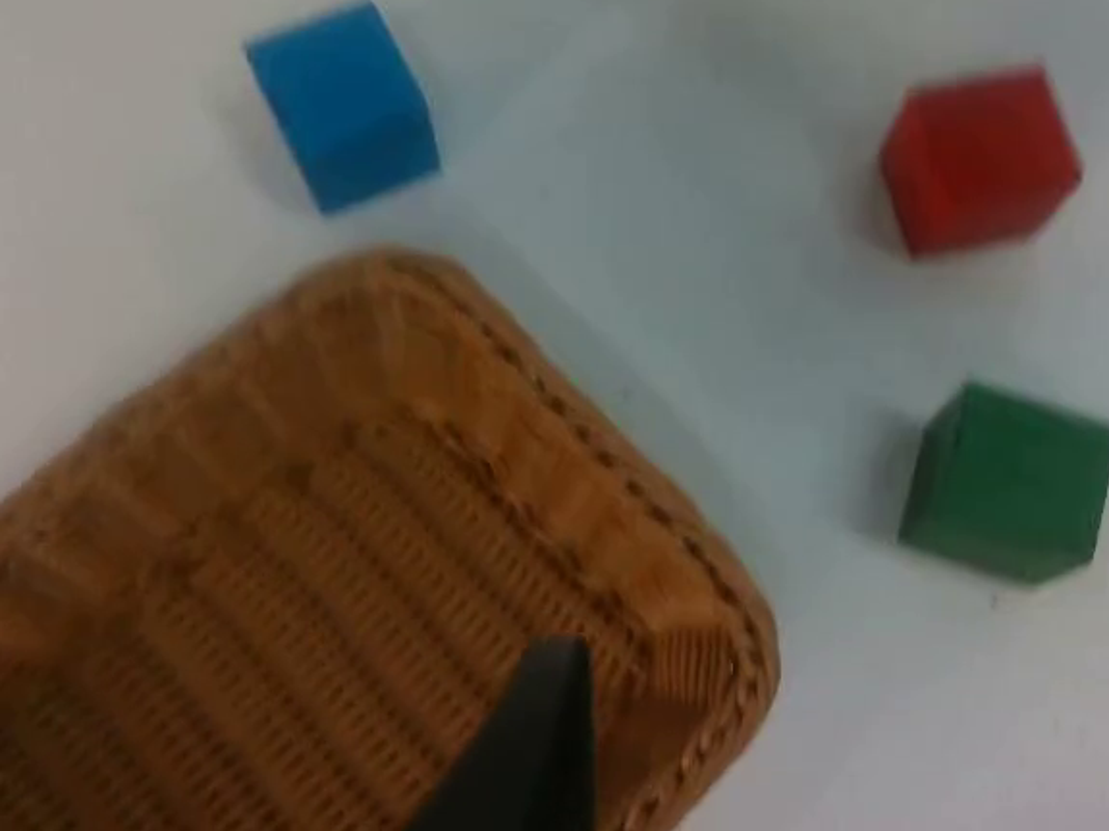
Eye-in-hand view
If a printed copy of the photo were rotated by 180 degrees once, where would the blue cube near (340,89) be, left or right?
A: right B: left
A
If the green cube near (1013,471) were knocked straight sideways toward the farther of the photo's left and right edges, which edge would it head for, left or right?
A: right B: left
B
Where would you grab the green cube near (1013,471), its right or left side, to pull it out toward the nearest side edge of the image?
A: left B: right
B
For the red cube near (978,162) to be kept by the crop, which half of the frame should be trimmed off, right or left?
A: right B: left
B
